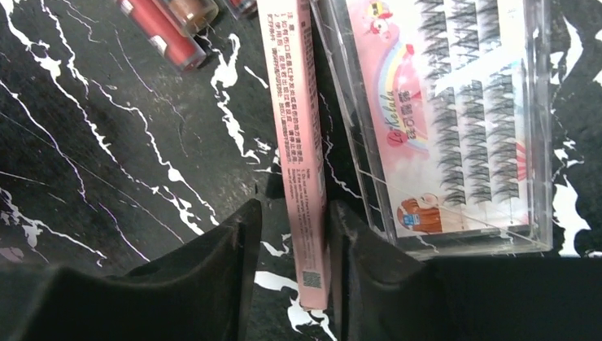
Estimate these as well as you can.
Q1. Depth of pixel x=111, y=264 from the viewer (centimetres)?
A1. About 20.4 centimetres.

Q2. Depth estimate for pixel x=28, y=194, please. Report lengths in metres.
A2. About 0.193 metres.

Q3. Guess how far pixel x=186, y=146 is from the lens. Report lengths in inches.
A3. About 6.1 inches.

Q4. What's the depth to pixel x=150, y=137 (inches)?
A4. About 6.2 inches.

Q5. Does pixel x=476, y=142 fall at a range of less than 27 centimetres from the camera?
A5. Yes.

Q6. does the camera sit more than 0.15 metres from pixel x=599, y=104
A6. No.

